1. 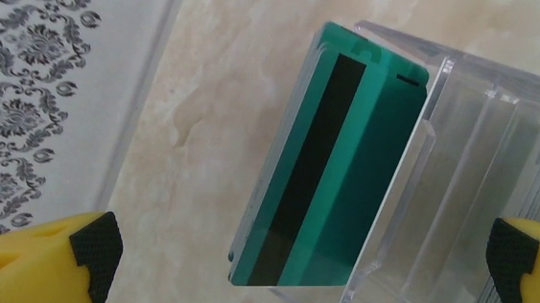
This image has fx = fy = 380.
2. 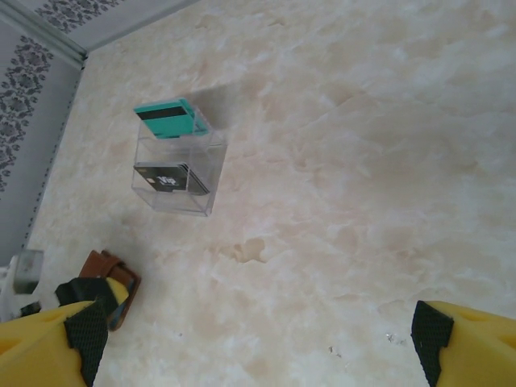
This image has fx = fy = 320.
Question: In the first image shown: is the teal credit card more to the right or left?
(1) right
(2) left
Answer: (1)

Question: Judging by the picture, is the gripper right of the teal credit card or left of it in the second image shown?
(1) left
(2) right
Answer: (2)

